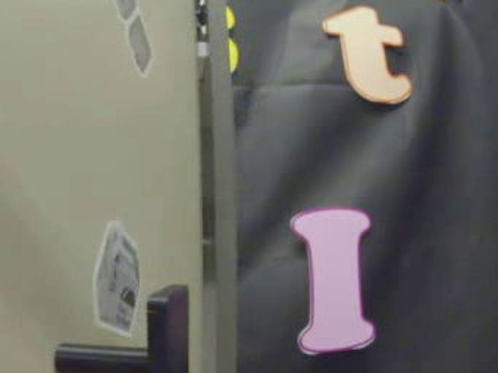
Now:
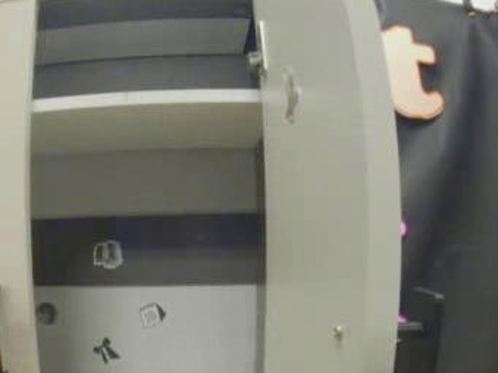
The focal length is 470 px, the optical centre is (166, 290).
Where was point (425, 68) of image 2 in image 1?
[391, 50]
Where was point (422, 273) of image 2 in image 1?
[387, 271]
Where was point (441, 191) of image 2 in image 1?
[409, 183]
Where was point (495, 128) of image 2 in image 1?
[468, 115]
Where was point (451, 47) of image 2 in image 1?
[420, 31]
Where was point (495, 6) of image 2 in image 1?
out of view
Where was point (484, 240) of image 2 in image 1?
[455, 234]
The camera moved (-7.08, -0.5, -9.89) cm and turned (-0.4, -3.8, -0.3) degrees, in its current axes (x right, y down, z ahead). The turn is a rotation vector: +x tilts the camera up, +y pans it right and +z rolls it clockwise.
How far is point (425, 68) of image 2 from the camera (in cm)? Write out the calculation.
Match in image 1: (391, 50)
Lens distortion: too large to triangulate
Depth ≈ 95.4 cm
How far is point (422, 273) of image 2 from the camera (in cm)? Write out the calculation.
Match in image 1: (387, 271)
Lens distortion: too large to triangulate
Depth ≈ 99.6 cm
